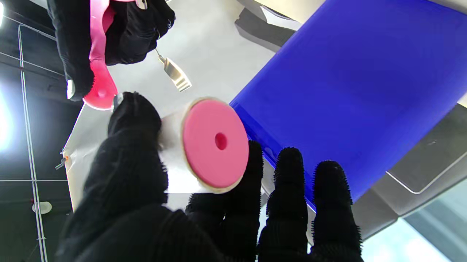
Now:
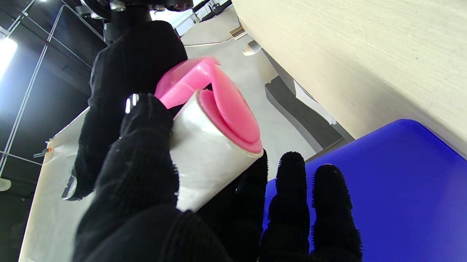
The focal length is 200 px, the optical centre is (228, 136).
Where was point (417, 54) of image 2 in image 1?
out of view
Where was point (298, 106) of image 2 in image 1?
[271, 30]
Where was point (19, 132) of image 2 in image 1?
[36, 158]
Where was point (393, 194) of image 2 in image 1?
[346, 47]
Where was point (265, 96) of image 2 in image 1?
[238, 34]
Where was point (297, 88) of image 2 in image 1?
[266, 14]
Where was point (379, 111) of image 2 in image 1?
out of view
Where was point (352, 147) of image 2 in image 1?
[306, 25]
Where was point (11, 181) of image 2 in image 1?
[50, 202]
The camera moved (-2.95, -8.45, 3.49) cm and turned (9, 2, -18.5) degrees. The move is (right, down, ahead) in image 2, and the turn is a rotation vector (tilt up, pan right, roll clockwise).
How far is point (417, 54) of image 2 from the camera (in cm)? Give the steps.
Same point in image 1: out of view, so can't triangulate
Depth ≈ 19.5 cm
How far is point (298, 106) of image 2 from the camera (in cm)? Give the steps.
Same point in image 1: (271, 30)
Lens distortion: small
With the camera's turn undone = (271, 30) rotated by (-9, -2, 18.5) degrees = (286, 84)
Disparity in y = 84 - 106 = -22 px
Pixels from centre = 84 - 136 = -52 px
Depth = (focal length * move down - pixels from centre * move ahead) / disparity = (200 * (-8.45) - (-52) * 3.49) / (-22) = (-1690 - (-181.48)) / (-22) = -1508.52 / (-22) = 68.6 cm
